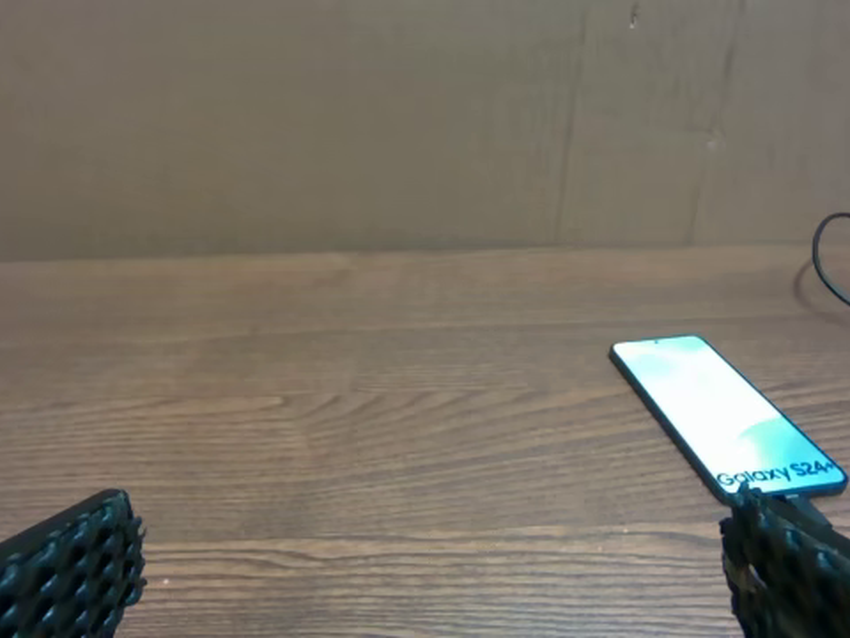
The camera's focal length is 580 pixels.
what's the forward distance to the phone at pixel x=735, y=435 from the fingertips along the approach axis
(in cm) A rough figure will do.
21

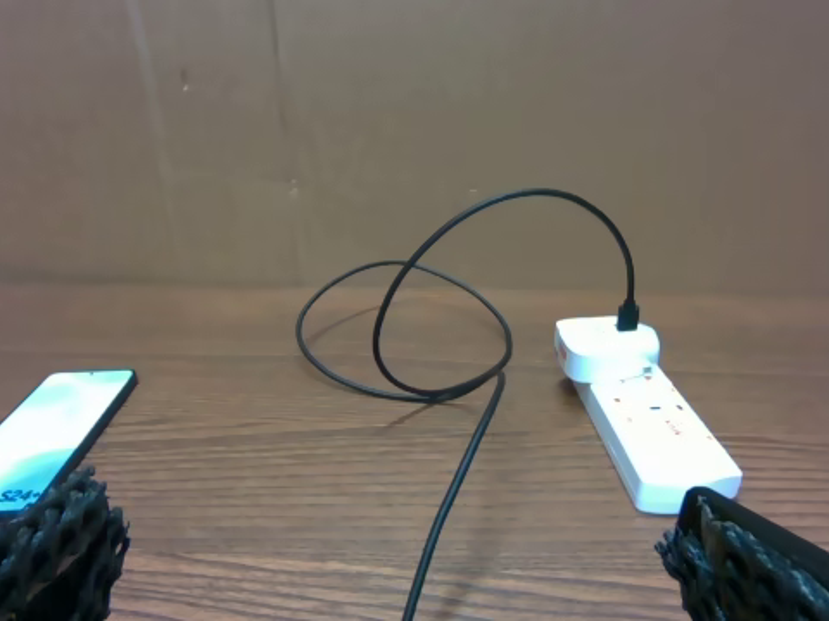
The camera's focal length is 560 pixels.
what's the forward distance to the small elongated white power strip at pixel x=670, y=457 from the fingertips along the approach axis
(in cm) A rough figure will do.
20

